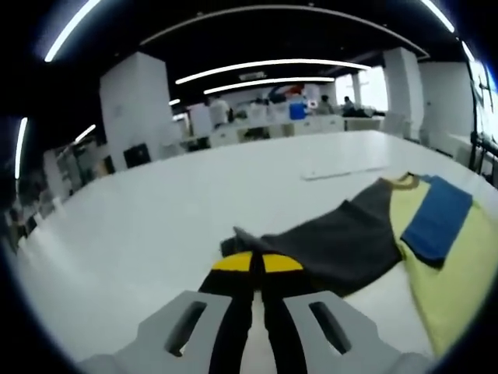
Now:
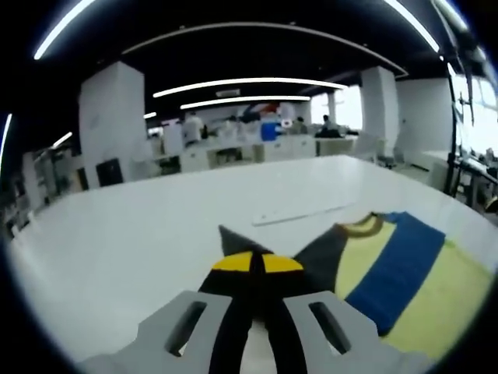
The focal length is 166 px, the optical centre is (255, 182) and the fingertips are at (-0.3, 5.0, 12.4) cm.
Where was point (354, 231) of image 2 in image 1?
[397, 184]
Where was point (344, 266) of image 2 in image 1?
[394, 209]
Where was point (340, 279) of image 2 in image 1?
[393, 218]
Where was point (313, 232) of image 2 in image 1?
[361, 185]
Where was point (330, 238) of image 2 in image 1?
[376, 189]
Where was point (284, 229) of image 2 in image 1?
[333, 183]
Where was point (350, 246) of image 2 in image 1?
[396, 195]
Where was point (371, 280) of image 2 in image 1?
[419, 221]
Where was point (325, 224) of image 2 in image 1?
[369, 179]
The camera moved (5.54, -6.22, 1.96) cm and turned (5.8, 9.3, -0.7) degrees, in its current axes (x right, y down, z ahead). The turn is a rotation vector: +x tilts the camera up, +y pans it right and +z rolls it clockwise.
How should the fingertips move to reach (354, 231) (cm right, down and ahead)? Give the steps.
Match in image 1: (397, 184)
Lens distortion: too large to triangulate
Depth ≈ 28.3 cm
Right of the camera ≈ 20.1 cm
Down from the camera ≈ 10.0 cm
Offset = (right, down, depth) − fingertips = (20.1, 10.0, 28.3) − (-0.3, 5.0, 12.4) = (20.4, 5.0, 15.9) cm
Would the fingertips close on that exact spot? no
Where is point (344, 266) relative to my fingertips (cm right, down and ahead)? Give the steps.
Match in image 1: (394, 209)
Lens distortion: too large to triangulate
Depth ≈ 21.0 cm
Right of the camera ≈ 14.0 cm
Down from the camera ≈ 13.2 cm
Offset = (right, down, depth) − fingertips = (14.0, 13.2, 21.0) − (-0.3, 5.0, 12.4) = (14.3, 8.2, 8.6) cm
Would the fingertips close on that exact spot? no
